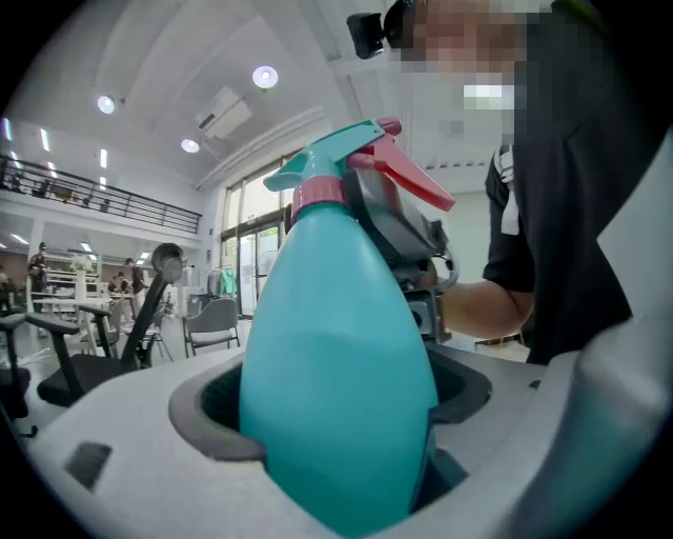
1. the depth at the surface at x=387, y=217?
8.5 centimeters
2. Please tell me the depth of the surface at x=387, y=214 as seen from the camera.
8.4 centimeters
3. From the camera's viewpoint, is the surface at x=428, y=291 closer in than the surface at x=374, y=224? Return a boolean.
false
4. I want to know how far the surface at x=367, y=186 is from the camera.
7.7 centimeters
